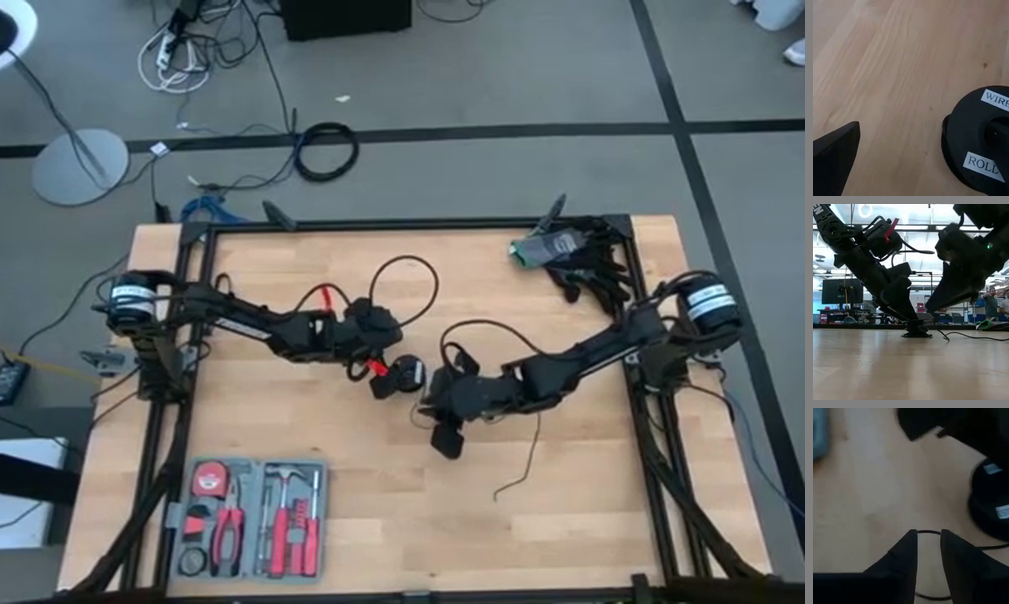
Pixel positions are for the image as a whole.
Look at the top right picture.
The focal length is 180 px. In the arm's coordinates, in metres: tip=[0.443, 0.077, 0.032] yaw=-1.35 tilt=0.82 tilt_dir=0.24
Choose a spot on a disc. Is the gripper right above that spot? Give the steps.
Disc: at (966, 129)
Going straight down, the gripper lands at: (921, 140)
Offset right in the image ~ 0.025 m
Offset up in the image ~ -0.002 m
Image right, in the arm's axes = (cos(yaw), sin(yaw)) = (cos(-1.35), sin(-1.35)) = (0.219, -0.976)
Image up, in the arm's axes = (-sin(yaw), cos(yaw)) = (0.976, 0.219)
Move = offset right * image right + offset up * image up = 0.025 * (0.219, -0.976) + (-0.002) * (0.976, 0.219) = (0.004, -0.025) m
Goal = tip + move = (0.443, 0.077) + (0.004, -0.025) = (0.447, 0.052) m
Length of the move = sqrt(0.004**2 + (-0.025)**2) = 0.025 m
Lined up (within 0.02 m)? 0.025 >= 0.02, so no
